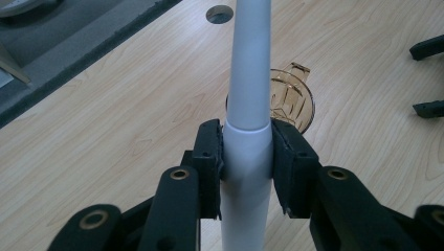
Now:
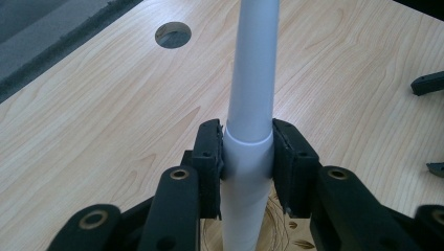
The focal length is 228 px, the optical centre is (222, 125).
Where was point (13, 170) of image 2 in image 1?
[108, 101]
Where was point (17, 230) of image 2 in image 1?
[113, 135]
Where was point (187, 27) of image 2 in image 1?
[231, 9]
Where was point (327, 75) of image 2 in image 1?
[340, 44]
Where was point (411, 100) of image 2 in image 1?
[410, 64]
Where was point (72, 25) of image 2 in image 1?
[125, 22]
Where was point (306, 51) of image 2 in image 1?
[324, 26]
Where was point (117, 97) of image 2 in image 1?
[178, 57]
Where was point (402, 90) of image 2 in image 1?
[403, 56]
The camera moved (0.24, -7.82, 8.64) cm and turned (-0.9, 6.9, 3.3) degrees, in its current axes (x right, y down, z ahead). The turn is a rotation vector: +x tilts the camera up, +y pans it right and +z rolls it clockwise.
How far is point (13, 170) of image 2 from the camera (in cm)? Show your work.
Same point in image 1: (108, 101)
Lens distortion: small
Without the rotation = (108, 101) rotated by (0.9, -6.9, -3.3) degrees = (70, 103)
Parallax in y = 103 - 170 = -67 px
Pixels from centre = 103 - 125 = -22 px
Depth = (focal length * move down - pixels from centre * move ahead) / parallax = (228 * (-7.82) - (-22) * 8.64) / (-67) = (-1782.96 - (-190.08)) / (-67) = -1592.88 / (-67) = 23.8 cm
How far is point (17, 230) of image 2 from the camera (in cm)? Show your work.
Same point in image 1: (113, 135)
Lens distortion: small
Without the rotation = (113, 135) rotated by (0.9, -6.9, -3.3) degrees = (78, 139)
Parallax in y = 139 - 230 = -91 px
Pixels from centre = 139 - 125 = 14 px
Depth = (focal length * move down - pixels from centre * move ahead) / parallax = (228 * (-7.82) - 14 * 8.64) / (-91) = (-1782.96 - 120.96) / (-91) = -1903.92 / (-91) = 20.9 cm
